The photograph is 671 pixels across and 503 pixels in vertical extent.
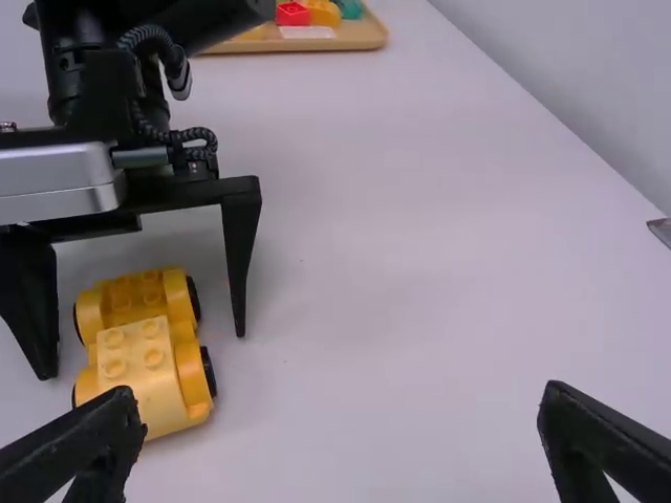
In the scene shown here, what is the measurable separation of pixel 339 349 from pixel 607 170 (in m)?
0.330

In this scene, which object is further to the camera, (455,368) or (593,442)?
(455,368)

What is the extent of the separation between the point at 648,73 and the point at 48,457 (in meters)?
0.501

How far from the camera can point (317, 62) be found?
47.6 centimetres

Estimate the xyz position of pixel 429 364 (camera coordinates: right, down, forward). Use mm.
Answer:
(54, 63, 242)

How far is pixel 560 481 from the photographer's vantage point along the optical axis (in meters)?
0.086

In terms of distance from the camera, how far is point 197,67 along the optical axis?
44.1 cm

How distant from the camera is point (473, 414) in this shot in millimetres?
225

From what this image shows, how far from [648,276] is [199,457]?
0.330 metres

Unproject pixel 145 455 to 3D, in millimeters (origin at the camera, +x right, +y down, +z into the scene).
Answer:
(-92, 96, 196)

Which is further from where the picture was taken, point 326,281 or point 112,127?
point 326,281

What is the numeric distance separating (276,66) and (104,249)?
29.4 centimetres

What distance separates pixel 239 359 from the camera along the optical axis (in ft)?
0.762

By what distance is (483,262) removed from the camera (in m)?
0.298

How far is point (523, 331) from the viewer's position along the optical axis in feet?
0.863

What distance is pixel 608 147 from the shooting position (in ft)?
1.388

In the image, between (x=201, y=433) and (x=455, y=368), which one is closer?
(x=201, y=433)

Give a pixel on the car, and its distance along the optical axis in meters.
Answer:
(141, 384), 0.179 meters
